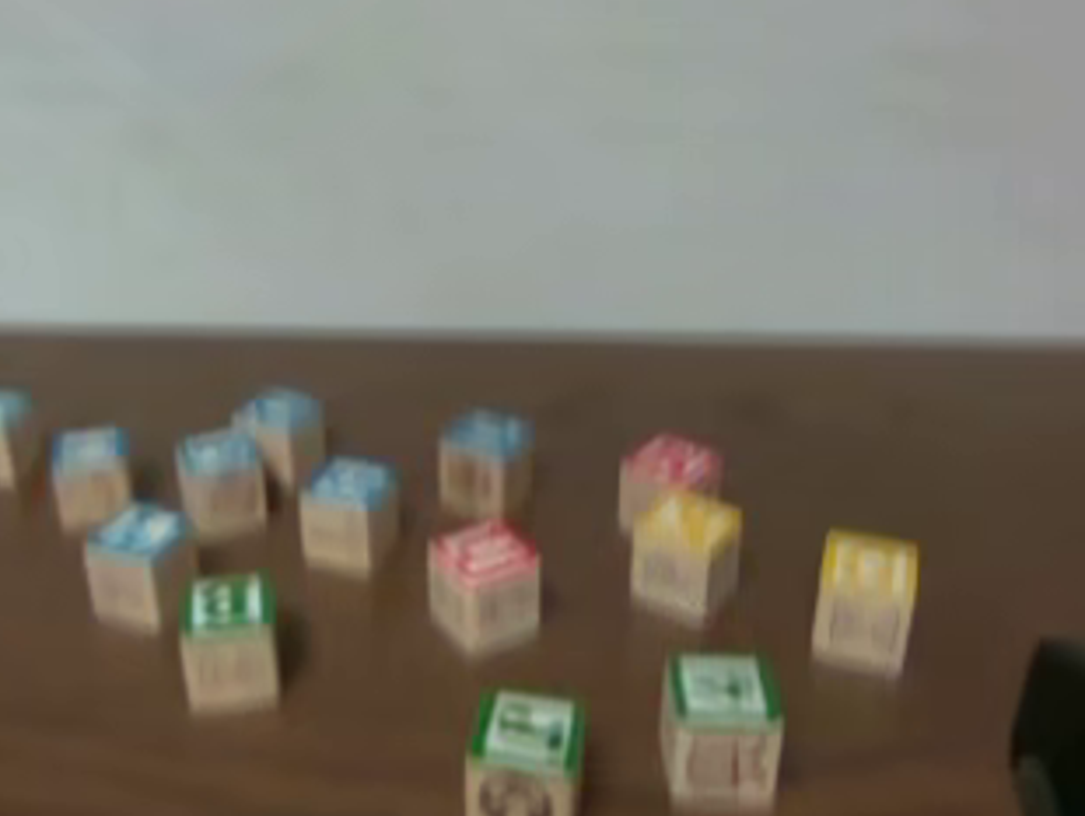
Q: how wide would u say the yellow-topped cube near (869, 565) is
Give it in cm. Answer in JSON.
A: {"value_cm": 2.8}
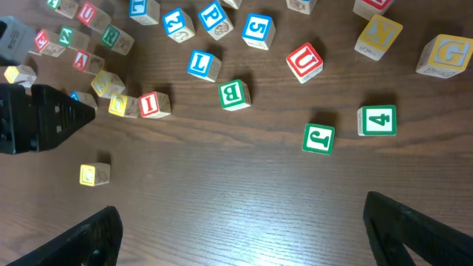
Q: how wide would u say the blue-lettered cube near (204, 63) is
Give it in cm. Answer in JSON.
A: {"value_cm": 4.0}
